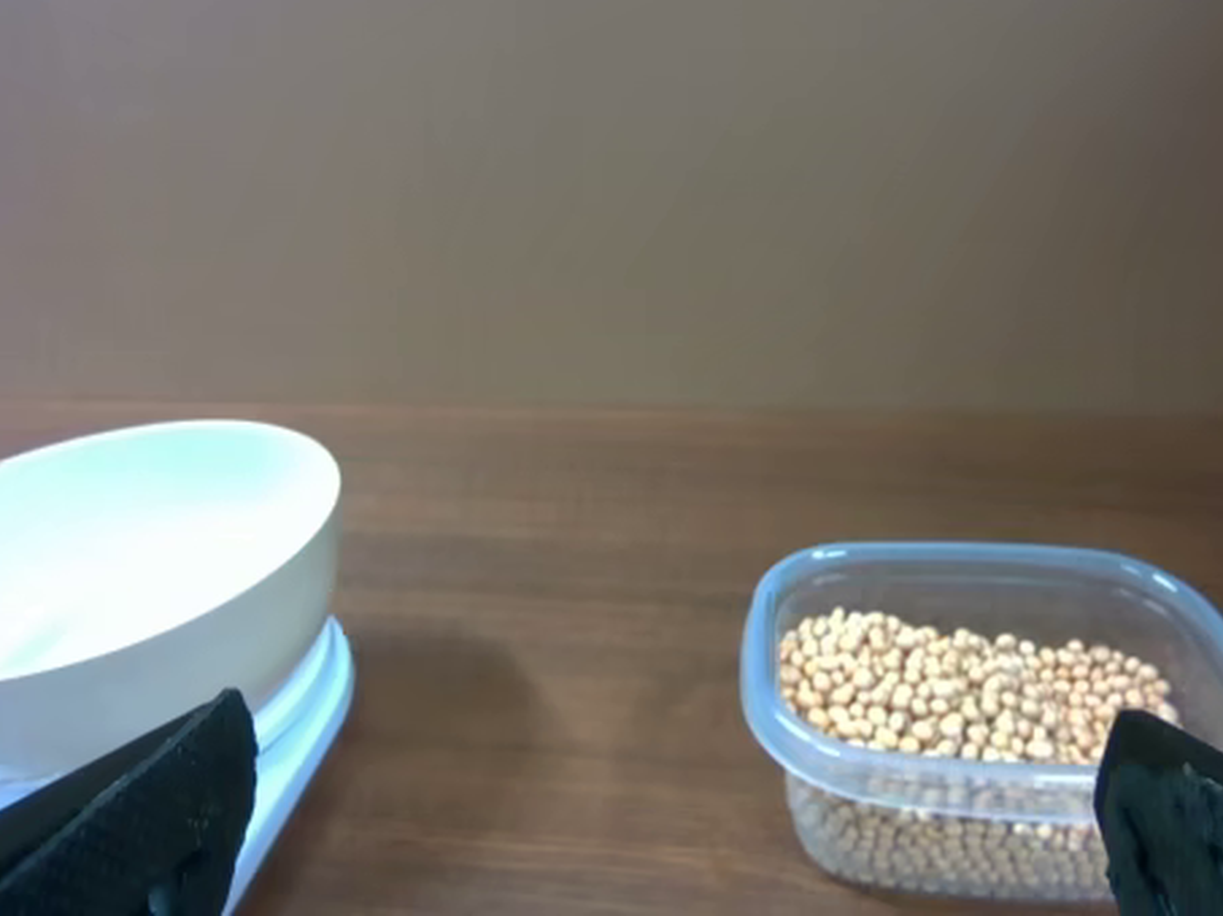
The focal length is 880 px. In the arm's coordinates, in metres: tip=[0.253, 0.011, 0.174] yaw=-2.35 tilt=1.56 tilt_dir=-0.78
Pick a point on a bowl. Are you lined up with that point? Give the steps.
Bowl: at (82, 593)
Spot straight below the gripper: below the picture
Error right in the picture ≈ -0.252 m
Error up in the picture ≈ 0.225 m
Picture right, in the arm's axes = (cos(yaw), sin(yaw)) = (cos(-2.35), sin(-2.35)) = (-0.703, -0.711)
Picture up, in the arm's axes = (-sin(yaw), cos(yaw)) = (0.711, -0.703)
Move = error right · picture right + error up · picture up = -0.252 · (-0.703, -0.711) + 0.225 · (0.711, -0.703) = (0.337, 0.021) m
Target = tip + move = (0.253, 0.011) + (0.337, 0.021) = (0.590, 0.032) m
Length of the move = √(0.337² + 0.021²) = 0.338 m
Lined up (within 0.02 m)? 0.338 ≥ 0.02, so no
